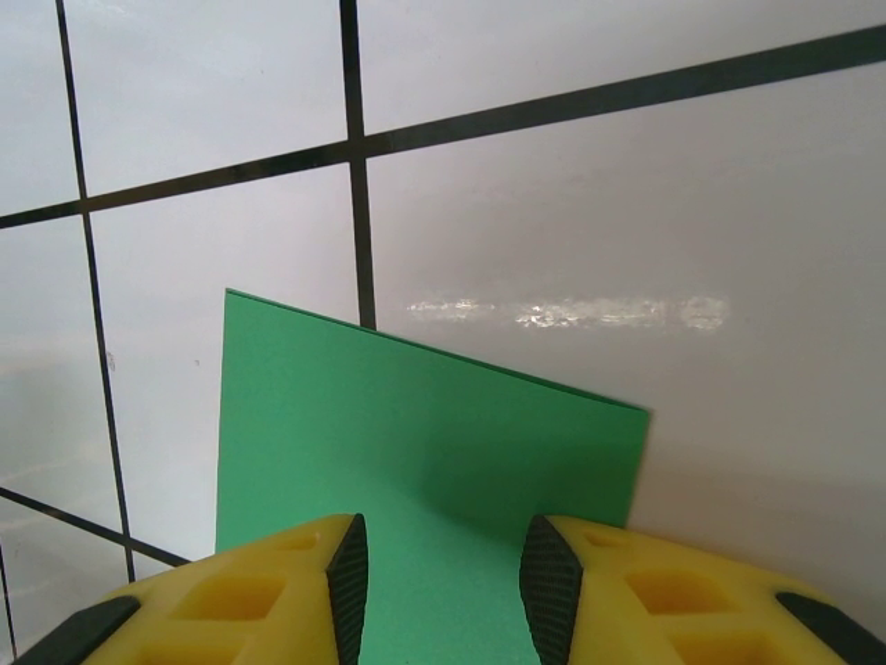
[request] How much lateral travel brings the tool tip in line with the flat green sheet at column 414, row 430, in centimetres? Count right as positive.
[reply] -0.7
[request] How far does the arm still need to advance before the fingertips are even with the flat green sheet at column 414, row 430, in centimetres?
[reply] 1.6
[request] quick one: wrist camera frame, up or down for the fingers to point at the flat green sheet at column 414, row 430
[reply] up
